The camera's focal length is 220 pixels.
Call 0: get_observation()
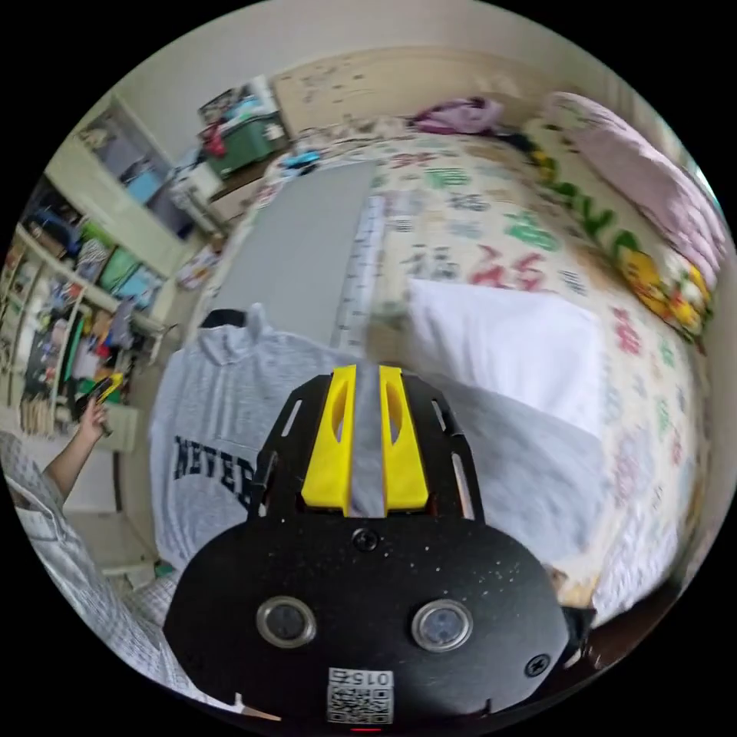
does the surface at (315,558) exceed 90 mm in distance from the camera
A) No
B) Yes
A)
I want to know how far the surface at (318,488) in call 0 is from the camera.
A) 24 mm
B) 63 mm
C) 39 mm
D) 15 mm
B)
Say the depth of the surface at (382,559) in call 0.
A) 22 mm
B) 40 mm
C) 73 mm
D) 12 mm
B)
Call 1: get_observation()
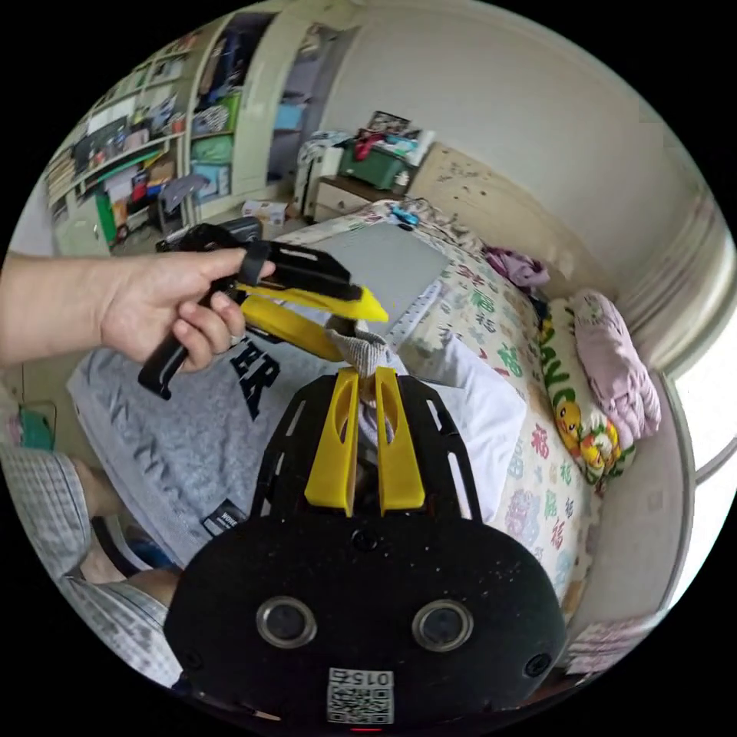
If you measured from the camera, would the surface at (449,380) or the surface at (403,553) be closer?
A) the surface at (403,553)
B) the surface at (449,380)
A)
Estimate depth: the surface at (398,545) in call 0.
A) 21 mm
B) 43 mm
B)
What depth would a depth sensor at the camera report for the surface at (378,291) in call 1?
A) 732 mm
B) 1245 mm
A)
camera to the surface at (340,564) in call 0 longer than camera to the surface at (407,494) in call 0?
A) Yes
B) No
B)
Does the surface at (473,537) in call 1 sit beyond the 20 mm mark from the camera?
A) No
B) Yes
B)
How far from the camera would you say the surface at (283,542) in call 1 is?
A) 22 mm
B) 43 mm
B)
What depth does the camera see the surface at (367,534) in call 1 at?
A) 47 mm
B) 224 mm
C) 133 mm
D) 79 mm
A)
